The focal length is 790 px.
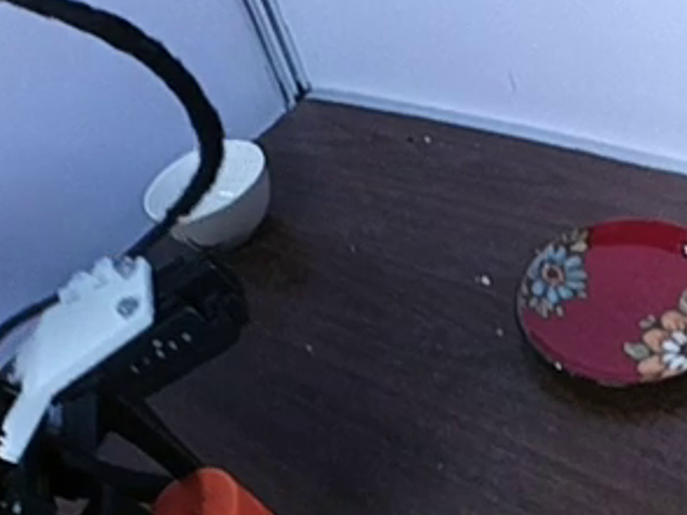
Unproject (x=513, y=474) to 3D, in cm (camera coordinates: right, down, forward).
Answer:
(10.4, 13.0, 46.0)

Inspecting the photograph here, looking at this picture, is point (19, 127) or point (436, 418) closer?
point (436, 418)

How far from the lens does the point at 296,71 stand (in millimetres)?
934

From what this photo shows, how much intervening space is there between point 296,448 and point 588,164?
350 mm

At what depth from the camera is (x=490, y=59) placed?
2.374 ft

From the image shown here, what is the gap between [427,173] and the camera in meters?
0.72

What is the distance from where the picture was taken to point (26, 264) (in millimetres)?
758

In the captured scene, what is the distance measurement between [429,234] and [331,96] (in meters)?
0.32

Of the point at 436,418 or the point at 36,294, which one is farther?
the point at 36,294

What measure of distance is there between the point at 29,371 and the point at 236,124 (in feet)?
2.27

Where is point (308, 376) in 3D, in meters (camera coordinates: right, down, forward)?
(-0.026, 0.087, 0.574)

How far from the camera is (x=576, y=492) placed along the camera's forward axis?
1.430ft

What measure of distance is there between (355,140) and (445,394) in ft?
1.16

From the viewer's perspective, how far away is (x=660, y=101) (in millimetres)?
621

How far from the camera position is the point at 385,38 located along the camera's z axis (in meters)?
0.80

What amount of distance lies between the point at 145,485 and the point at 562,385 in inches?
11.26

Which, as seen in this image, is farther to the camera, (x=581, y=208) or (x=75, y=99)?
(x=75, y=99)

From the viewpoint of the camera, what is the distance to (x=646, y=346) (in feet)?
1.61

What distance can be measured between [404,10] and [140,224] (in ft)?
1.18

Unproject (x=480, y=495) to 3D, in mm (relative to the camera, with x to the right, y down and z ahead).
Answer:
(83, 141, 455)

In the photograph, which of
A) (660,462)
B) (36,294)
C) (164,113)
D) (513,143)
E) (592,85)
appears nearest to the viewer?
(660,462)

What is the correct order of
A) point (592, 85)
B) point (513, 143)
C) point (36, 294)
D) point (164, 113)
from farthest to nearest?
point (164, 113)
point (36, 294)
point (513, 143)
point (592, 85)

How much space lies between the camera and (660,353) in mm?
481
